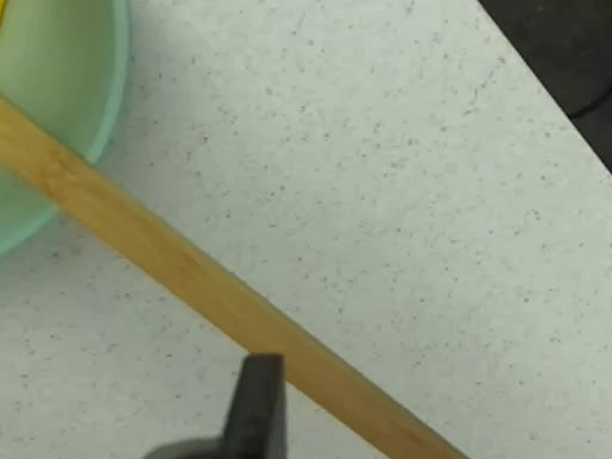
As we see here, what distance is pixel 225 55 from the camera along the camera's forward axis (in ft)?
1.09

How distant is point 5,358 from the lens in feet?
1.25

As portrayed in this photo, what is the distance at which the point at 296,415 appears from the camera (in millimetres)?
430

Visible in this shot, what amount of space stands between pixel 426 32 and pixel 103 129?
5.90 inches

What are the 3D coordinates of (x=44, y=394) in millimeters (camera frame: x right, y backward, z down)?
(-117, -396, 74)

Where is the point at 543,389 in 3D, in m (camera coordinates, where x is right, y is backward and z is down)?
(0.124, -0.446, 0.083)

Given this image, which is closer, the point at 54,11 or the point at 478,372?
the point at 54,11

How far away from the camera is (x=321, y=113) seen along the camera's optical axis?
0.35 m

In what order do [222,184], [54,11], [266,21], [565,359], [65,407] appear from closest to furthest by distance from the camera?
[54,11] < [266,21] < [222,184] < [65,407] < [565,359]

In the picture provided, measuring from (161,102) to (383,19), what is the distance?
0.300 feet

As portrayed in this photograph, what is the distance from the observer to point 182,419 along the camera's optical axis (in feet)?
1.37

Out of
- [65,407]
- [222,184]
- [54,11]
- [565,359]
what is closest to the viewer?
[54,11]

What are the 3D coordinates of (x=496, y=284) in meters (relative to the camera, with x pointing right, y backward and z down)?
(0.090, -0.410, 0.026)

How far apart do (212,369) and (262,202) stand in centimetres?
8.9

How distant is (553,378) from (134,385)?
0.21 meters

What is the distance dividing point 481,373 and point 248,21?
0.703ft

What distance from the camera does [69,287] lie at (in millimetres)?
370

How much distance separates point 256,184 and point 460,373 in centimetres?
15.0

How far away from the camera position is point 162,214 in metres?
0.36

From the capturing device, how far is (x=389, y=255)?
0.39m

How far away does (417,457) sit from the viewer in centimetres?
22.3

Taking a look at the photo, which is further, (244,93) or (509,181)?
(509,181)

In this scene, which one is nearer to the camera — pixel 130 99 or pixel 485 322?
pixel 130 99
